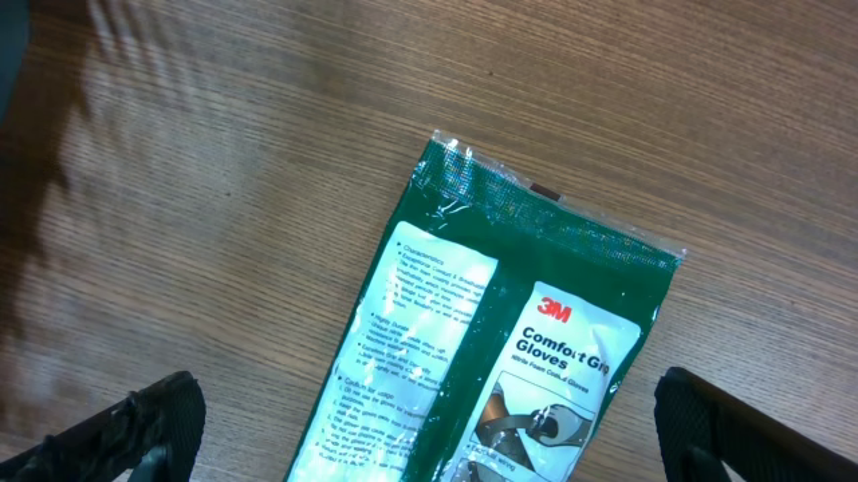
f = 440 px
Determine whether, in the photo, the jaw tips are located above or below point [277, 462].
above
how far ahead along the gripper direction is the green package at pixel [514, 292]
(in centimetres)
10.6 centimetres
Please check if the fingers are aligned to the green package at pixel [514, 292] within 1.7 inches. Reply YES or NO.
NO
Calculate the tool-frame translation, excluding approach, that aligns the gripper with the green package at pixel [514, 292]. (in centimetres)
4.1 centimetres right; 4.1 centimetres down
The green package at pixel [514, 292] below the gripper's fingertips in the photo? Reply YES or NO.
NO
